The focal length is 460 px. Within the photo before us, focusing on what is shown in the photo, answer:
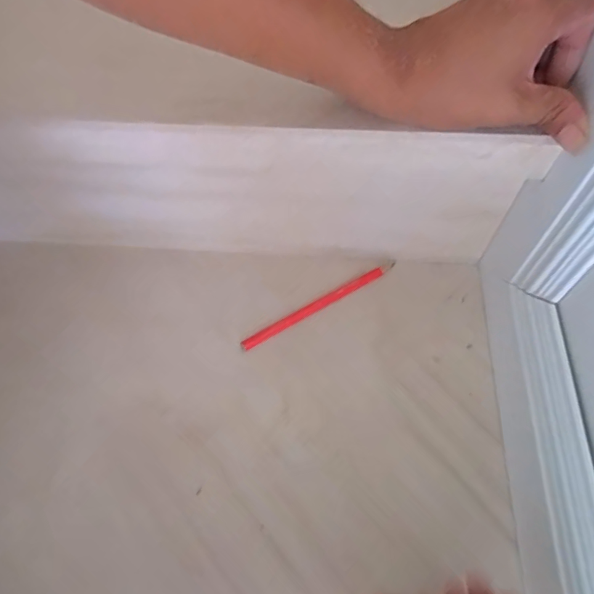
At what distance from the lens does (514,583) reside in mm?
322

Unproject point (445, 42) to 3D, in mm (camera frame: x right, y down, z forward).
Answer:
(84, -144, 259)

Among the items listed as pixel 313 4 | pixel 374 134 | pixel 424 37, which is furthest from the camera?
pixel 374 134

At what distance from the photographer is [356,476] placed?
364 millimetres

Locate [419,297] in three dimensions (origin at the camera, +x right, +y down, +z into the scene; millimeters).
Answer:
(120, 1, 446)

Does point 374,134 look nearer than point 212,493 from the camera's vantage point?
Yes

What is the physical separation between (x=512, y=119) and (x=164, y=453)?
35.2 centimetres

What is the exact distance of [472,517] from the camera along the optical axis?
348mm

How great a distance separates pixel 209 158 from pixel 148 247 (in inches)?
6.36

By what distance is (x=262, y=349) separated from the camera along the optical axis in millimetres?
413

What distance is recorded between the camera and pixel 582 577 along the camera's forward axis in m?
0.259

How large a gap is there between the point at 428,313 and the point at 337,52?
257 mm

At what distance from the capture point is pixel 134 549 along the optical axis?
0.351 metres

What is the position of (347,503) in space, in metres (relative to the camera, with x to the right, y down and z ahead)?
(0.040, 0.160, 0.356)

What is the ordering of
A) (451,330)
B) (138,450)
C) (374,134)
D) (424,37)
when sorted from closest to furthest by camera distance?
(424,37)
(374,134)
(138,450)
(451,330)

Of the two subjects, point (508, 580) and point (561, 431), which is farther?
point (508, 580)

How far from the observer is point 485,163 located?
0.320m

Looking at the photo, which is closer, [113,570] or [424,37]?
[424,37]

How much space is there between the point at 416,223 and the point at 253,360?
188mm

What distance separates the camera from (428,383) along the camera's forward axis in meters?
0.400

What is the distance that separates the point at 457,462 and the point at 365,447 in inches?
2.92

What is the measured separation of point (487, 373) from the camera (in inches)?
15.81

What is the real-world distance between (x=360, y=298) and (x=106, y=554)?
299mm
